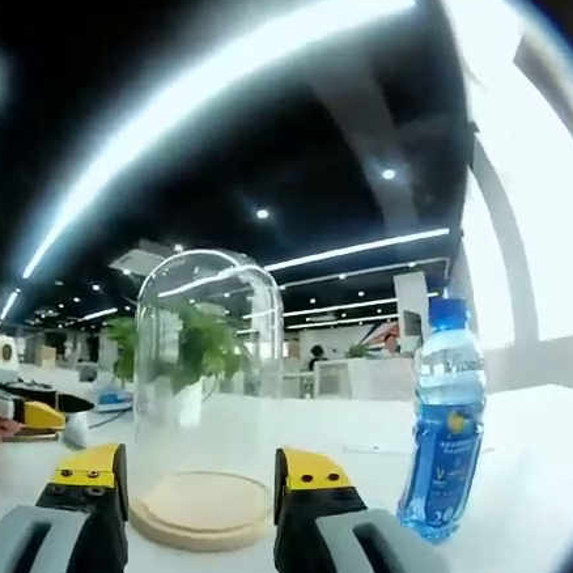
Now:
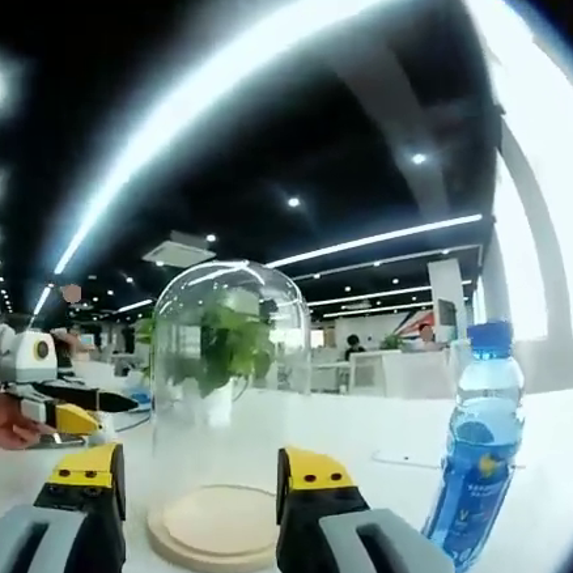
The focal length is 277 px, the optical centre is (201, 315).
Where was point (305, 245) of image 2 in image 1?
[272, 256]
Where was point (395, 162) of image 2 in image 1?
[365, 177]
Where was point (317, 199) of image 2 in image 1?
[285, 212]
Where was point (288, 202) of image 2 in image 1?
[257, 213]
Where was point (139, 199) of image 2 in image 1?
[110, 205]
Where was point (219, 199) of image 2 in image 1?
[189, 209]
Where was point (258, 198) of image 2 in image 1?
[228, 208]
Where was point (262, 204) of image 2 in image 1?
[231, 215]
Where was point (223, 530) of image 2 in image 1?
[205, 509]
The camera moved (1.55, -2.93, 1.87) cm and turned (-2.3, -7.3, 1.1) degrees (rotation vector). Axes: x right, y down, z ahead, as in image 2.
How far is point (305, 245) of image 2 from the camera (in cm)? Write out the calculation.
Match in image 1: (272, 256)
Lens distortion: too large to triangulate
Depth by eye ≈ 398.7 cm
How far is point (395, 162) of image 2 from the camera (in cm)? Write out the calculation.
Match in image 1: (365, 177)
Lens distortion: too large to triangulate
Depth by eye ≈ 211.0 cm
